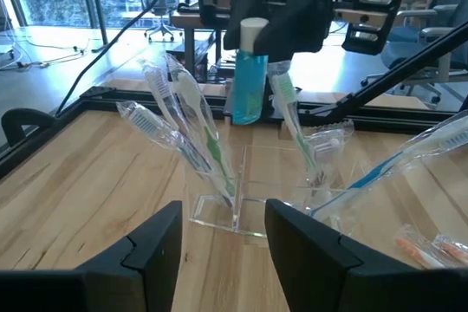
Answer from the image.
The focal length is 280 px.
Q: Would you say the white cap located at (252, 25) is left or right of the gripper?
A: I'm going with right.
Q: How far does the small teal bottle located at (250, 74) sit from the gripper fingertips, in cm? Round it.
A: I estimate 16 cm.
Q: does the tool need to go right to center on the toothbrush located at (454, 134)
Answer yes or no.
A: yes
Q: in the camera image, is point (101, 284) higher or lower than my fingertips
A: In the camera image, point (101, 284) appears lower than the fingertips.
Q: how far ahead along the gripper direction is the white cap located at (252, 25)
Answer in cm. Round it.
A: 14 cm ahead.
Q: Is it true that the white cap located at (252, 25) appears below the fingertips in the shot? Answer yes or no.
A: No.
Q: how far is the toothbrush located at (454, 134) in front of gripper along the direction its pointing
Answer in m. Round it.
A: It's 0.12 m.
